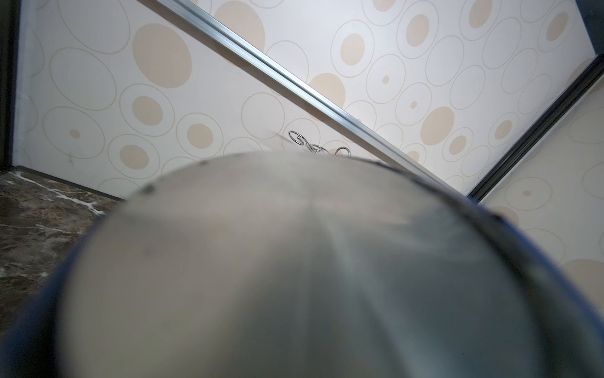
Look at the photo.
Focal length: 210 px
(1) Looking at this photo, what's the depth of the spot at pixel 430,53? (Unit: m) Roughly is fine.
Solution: Approximately 0.51 m.
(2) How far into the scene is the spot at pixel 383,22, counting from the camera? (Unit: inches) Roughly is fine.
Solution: Estimated at 18 in.
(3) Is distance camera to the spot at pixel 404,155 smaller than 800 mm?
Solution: yes
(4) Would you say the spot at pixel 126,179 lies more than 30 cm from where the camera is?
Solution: yes
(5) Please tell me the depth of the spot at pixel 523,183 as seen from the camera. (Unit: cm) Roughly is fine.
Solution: Roughly 66 cm from the viewpoint.
